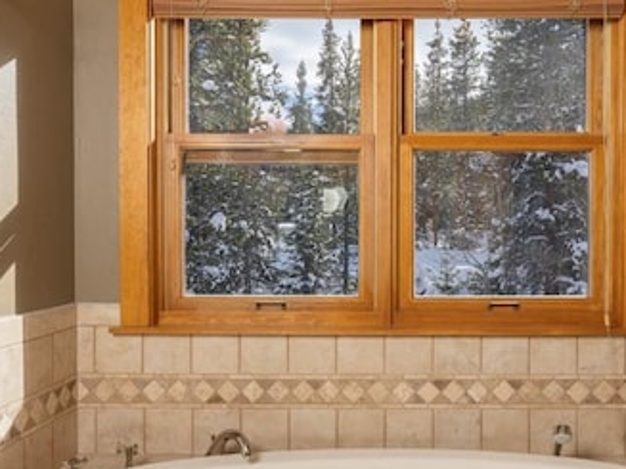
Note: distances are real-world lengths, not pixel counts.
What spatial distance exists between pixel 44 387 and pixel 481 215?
1.38m

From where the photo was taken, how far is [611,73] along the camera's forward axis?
2.18 meters

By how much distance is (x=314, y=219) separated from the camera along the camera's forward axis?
228 cm

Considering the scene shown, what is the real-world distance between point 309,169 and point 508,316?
78cm

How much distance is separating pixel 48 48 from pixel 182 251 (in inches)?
27.0

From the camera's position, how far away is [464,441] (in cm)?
212

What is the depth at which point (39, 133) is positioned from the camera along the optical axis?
2122mm

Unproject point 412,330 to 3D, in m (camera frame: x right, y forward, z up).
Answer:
(0.31, 2.17, -0.29)

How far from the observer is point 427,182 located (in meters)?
2.25

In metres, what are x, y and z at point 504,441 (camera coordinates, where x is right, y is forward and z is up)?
(0.58, 2.10, -0.63)

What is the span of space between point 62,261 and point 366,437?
1.05 m

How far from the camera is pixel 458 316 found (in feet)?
7.24

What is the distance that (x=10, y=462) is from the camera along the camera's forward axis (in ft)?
6.25

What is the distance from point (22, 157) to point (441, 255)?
122 cm

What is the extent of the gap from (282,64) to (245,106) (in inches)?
6.8

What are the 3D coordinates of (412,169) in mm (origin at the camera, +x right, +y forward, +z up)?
(314, 2240, 201)

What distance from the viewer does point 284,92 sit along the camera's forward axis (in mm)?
2300

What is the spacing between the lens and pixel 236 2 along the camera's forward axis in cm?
224
